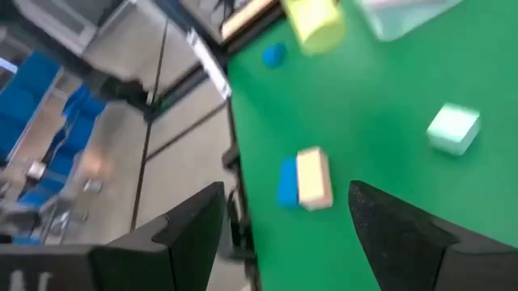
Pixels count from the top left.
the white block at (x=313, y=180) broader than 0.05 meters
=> no
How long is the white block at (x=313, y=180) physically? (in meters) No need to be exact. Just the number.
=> 0.07
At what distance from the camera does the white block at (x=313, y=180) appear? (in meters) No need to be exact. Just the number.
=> 0.29
